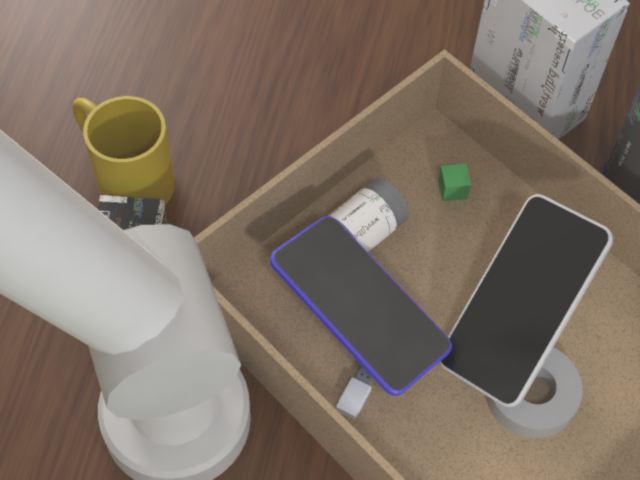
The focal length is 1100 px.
the mug at x=125, y=139 camera depth - 0.945 meters
est. distance the spot at x=476, y=52 to the mug at x=125, y=139 - 0.313 meters
3D distance between the USB stick at x=355, y=394 and the phone at x=361, y=305 - 0.069 meters
sensor-to-USB stick at x=355, y=394 distance - 0.849 meters
